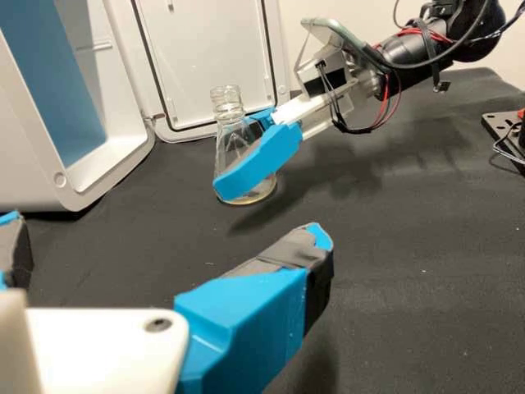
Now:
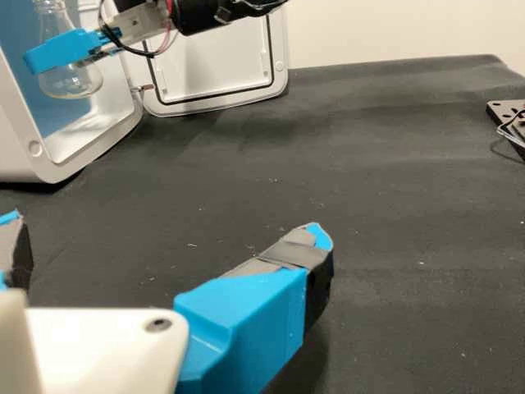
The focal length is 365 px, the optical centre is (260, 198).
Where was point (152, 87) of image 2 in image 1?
[164, 116]
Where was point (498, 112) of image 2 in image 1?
[492, 124]
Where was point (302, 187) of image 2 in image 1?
[308, 204]
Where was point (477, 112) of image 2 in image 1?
[473, 126]
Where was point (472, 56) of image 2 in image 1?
[468, 70]
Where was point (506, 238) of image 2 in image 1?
[503, 244]
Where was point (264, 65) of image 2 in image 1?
[267, 89]
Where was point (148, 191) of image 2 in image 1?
[164, 214]
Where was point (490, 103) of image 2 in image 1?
[485, 115]
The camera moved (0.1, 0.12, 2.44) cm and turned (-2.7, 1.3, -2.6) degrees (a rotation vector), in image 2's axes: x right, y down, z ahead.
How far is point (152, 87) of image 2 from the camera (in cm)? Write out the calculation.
Same point in image 1: (164, 116)
Lens distortion: small
Without the rotation = (164, 116) rotated by (2.7, -1.3, 2.6) degrees = (158, 93)
Disparity in x = 158 − 152 = 6 px, too small to triangulate
Depth by eye ≈ 62.2 cm
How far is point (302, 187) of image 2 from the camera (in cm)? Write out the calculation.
Same point in image 1: (308, 204)
Lens distortion: small
Without the rotation = (308, 204) rotated by (2.7, -1.3, 2.6) degrees = (300, 189)
Disparity in x = 300 − 302 = -2 px, too small to triangulate
Depth by eye ≈ 39.9 cm
